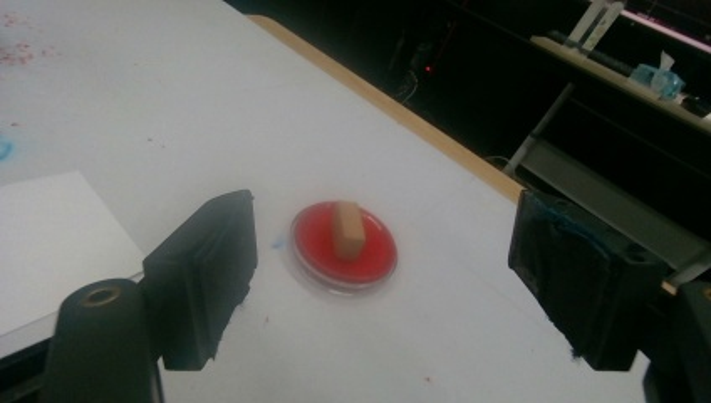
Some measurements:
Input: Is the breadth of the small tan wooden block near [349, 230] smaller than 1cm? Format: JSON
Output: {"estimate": false}
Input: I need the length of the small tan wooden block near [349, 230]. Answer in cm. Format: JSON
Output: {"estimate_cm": 4}
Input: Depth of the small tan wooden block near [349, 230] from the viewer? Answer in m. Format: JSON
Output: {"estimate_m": 0.24}
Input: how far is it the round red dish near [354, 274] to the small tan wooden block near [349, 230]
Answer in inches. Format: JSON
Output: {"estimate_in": 1}
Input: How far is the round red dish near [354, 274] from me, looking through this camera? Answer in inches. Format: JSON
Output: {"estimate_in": 9}
